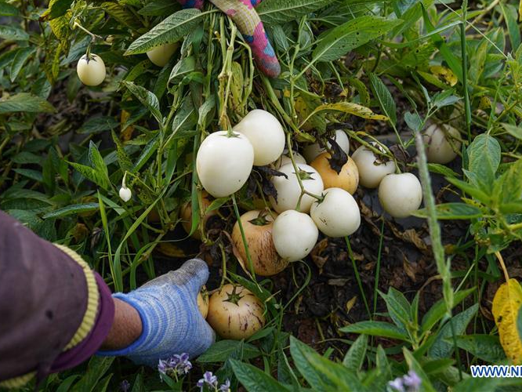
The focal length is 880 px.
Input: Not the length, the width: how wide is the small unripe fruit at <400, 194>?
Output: 54 millimeters
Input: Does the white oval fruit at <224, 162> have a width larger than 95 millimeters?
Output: No
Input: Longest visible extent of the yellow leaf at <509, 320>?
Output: 91 millimeters
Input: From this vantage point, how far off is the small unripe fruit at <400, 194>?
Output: 1083 millimeters
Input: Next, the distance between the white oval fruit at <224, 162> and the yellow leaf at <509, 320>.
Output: 360 millimeters
